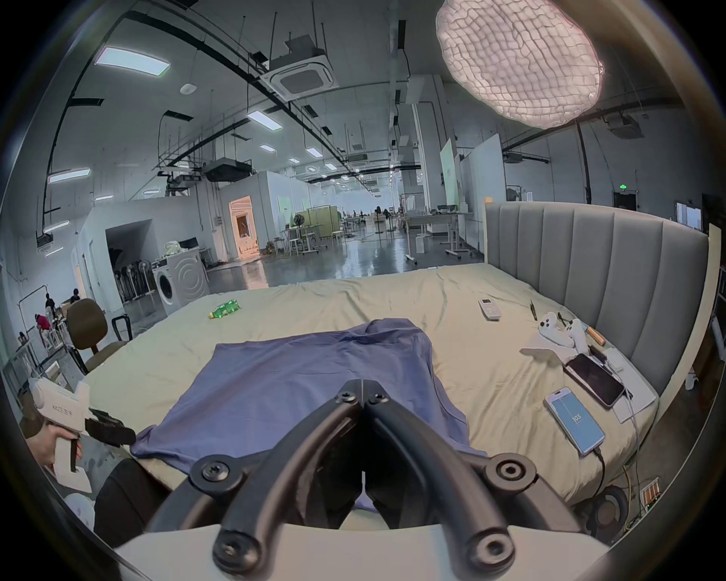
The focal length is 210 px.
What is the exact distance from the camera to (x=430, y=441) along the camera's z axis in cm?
6.0

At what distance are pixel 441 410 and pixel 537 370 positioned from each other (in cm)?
25.5

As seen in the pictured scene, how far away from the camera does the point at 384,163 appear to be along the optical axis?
22.536 feet

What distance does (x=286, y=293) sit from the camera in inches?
43.30

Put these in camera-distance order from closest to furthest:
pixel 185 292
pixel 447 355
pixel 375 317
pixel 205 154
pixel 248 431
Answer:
pixel 248 431, pixel 447 355, pixel 375 317, pixel 185 292, pixel 205 154

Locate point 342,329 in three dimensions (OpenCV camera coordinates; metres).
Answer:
(-0.063, 0.121, 0.659)

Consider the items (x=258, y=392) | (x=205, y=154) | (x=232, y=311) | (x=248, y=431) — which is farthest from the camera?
(x=205, y=154)

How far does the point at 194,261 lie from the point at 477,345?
3229mm

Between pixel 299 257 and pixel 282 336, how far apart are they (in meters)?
5.152

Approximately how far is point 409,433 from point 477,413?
0.348 meters

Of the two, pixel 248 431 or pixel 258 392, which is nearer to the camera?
pixel 248 431

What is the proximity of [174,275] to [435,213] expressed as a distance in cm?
383.8

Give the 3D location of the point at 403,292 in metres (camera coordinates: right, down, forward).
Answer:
(0.169, 0.009, 0.885)

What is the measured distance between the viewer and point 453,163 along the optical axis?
10.793ft

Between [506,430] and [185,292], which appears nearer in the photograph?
[506,430]

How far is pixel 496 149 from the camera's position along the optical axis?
1.994m

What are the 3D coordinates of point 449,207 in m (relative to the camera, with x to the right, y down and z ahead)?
(1.498, -1.445, 3.383)

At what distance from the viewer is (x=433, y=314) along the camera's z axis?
0.672 meters

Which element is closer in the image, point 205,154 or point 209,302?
point 209,302

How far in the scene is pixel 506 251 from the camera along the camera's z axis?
0.876m

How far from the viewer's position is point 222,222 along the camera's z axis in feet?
21.702

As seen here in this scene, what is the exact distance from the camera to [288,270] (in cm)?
424.8

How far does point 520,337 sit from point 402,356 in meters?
0.336
